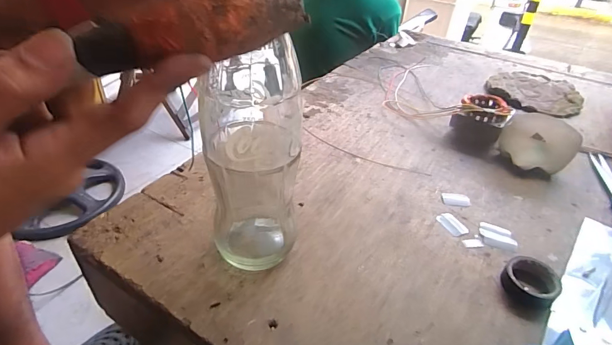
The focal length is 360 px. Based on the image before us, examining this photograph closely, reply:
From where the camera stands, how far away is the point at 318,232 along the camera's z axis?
39.1 cm

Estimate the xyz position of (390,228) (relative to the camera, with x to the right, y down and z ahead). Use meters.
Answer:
(0.094, 0.062, 0.402)

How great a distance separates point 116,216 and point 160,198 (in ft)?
0.162

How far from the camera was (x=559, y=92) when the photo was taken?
2.379 feet

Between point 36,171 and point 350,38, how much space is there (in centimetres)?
104.0

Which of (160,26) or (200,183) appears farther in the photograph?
(200,183)

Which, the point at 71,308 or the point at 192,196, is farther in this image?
the point at 71,308

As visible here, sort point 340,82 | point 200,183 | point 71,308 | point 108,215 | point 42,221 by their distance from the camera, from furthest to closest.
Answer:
1. point 42,221
2. point 71,308
3. point 340,82
4. point 200,183
5. point 108,215

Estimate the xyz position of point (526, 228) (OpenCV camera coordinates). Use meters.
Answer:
(0.253, 0.064, 0.417)

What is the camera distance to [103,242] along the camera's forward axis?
0.364m

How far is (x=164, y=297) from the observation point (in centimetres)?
31.9

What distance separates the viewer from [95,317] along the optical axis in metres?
0.989

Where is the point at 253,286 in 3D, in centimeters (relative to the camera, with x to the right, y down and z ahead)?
(-4.8, 10.5, 33.3)

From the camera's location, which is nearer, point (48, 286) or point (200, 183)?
point (200, 183)

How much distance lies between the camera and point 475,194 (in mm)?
458

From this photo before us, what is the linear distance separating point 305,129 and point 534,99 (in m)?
0.470

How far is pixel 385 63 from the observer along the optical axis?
2.664 ft

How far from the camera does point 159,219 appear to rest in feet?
1.291

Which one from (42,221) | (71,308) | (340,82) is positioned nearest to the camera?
(340,82)

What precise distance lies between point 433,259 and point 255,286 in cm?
18.2

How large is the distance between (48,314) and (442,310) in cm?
107.5

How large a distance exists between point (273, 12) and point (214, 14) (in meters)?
0.031

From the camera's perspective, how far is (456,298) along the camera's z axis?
0.336 metres
